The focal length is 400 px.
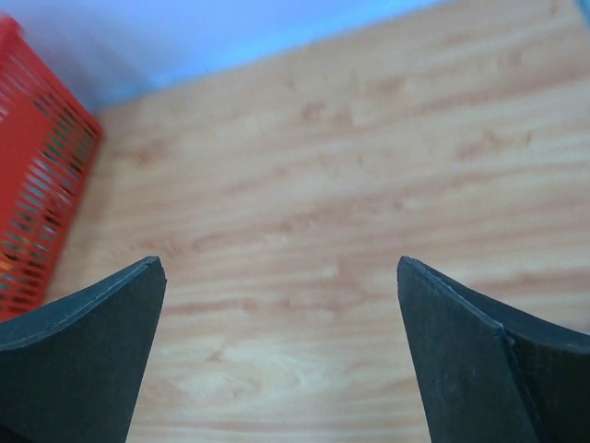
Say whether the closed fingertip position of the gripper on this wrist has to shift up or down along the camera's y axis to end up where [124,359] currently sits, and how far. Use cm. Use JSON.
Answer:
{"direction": "down", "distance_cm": 2.2}

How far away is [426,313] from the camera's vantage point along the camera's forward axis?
0.392 feet

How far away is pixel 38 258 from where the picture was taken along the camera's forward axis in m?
0.608

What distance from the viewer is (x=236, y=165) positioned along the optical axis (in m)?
0.607

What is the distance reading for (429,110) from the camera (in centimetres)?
53.6

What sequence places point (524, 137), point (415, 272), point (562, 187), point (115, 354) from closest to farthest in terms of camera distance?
point (115, 354) → point (415, 272) → point (562, 187) → point (524, 137)

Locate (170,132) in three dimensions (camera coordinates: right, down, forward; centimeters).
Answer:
(-22.2, -15.8, 69.2)

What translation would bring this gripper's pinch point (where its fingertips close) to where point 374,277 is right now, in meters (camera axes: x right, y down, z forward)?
(0.104, 0.048, 0.317)

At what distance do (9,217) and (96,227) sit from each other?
12.5 cm

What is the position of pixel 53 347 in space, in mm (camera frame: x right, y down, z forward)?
(-48, 25, 77)

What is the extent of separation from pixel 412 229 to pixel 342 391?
0.200 m

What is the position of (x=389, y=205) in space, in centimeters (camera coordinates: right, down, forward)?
(11.7, -2.0, 49.8)

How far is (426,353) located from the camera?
12.1 centimetres

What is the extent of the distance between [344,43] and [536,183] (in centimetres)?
36.5

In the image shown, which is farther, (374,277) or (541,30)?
(541,30)

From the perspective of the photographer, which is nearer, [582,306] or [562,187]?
[582,306]

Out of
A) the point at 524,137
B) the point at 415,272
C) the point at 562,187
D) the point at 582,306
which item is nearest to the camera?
the point at 415,272

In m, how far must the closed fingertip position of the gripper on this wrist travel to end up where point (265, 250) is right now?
0.380

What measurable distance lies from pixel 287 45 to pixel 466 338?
0.681 meters

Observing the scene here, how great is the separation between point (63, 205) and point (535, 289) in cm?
68.9

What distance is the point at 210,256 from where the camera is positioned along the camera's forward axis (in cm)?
55.2

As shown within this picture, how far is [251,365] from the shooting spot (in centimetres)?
46.8

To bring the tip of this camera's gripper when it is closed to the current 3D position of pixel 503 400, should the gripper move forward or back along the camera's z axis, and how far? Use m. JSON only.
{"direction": "back", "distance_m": 0.070}

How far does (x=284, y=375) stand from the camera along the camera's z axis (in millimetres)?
451

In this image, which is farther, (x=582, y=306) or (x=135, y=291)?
(x=582, y=306)

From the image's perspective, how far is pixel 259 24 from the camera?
660 mm

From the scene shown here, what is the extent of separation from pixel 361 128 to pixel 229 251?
0.830 feet
